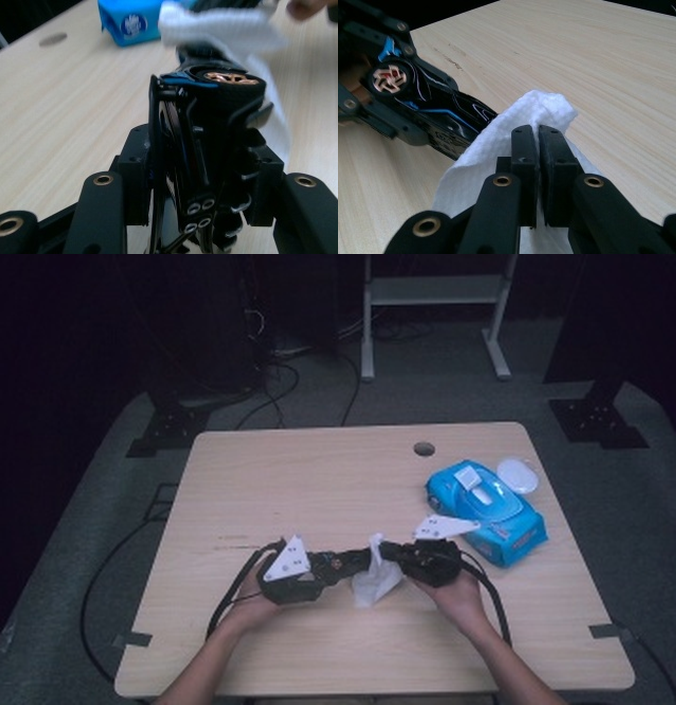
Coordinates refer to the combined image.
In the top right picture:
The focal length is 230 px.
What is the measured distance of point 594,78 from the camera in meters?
0.270

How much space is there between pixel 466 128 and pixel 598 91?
18.0 centimetres

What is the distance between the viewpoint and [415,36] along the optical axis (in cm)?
42.3

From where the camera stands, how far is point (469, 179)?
0.359ft

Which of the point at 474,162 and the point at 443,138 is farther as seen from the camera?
the point at 443,138

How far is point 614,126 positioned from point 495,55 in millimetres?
199

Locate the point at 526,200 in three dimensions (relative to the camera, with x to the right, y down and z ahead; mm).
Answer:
(6, 24, 75)

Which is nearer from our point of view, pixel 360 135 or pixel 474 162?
pixel 474 162

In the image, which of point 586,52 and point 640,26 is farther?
point 640,26

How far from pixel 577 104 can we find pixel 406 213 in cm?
18.9

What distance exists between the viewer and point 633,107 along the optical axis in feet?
0.753

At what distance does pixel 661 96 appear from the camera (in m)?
0.235

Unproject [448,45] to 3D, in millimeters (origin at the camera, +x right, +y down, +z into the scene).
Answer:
(-97, -136, 383)

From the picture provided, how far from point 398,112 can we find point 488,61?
0.208 meters

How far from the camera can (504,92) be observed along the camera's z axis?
0.271 m

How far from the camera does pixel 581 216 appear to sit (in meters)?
0.065

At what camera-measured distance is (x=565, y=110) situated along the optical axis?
0.447 feet
